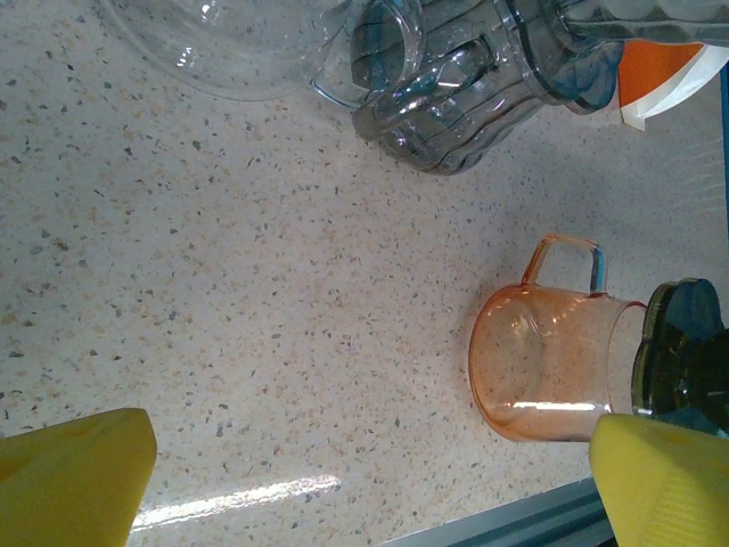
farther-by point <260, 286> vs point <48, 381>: 49 mm
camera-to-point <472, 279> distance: 293 mm
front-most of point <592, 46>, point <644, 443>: point <644, 443>
